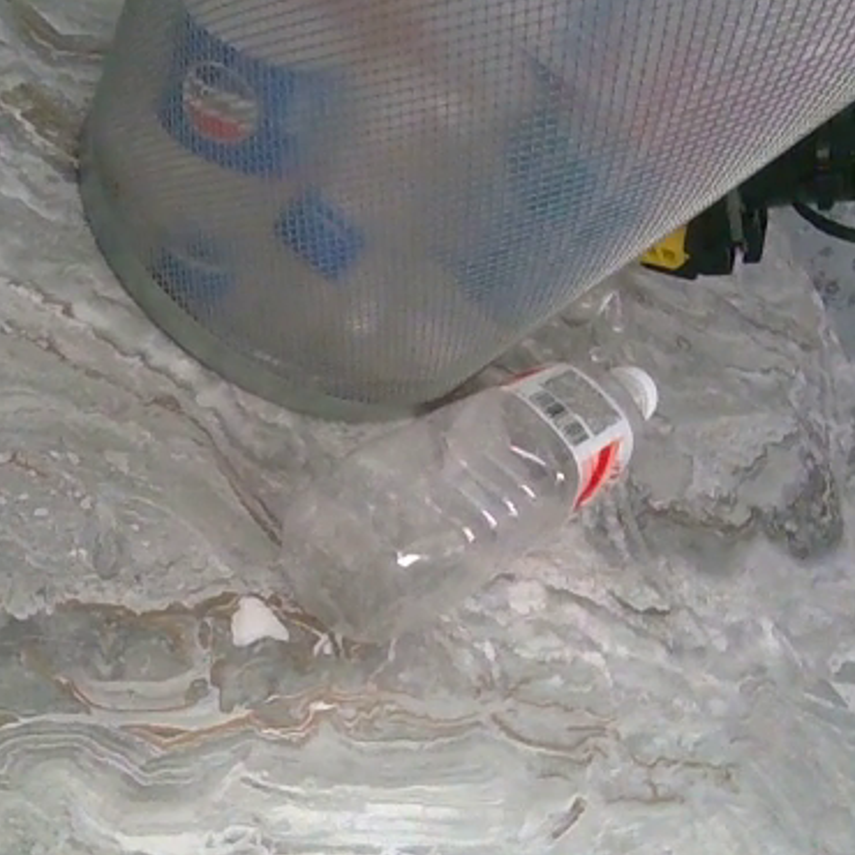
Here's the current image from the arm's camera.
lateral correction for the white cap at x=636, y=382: Right
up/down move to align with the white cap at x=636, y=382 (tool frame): Down by 0.098 m
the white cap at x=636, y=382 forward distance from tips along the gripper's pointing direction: 0.358 m
